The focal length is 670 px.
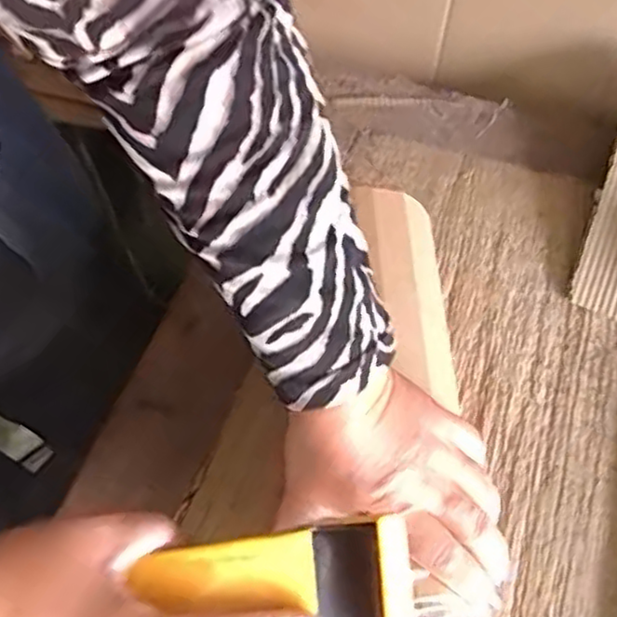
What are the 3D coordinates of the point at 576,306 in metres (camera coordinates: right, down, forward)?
(0.233, -0.002, 0.572)

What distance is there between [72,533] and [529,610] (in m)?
0.317

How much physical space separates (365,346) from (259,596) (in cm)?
13.0

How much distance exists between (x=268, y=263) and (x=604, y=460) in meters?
0.332

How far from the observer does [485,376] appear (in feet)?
1.788

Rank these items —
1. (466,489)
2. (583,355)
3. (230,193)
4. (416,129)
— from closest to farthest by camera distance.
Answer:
(230,193), (466,489), (583,355), (416,129)

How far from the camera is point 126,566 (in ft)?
0.924

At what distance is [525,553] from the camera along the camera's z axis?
465 mm

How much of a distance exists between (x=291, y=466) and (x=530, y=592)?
207mm

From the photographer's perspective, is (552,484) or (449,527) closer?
(449,527)

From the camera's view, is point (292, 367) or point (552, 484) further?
point (552, 484)

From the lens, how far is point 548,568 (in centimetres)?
45.9

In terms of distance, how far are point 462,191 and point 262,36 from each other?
392mm

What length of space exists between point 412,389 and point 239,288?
0.413ft

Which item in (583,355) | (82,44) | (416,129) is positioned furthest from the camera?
(416,129)

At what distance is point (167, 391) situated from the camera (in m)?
0.541

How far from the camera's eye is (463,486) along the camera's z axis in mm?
383

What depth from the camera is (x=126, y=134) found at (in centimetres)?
31.1

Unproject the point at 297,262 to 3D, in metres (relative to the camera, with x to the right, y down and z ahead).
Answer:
(-0.005, -0.022, 0.324)

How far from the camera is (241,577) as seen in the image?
295 mm

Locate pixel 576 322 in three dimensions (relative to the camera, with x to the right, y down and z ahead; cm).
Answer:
(23.0, 1.2, 56.3)

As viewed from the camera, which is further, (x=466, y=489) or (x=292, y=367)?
(x=466, y=489)

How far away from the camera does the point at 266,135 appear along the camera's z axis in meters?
0.301
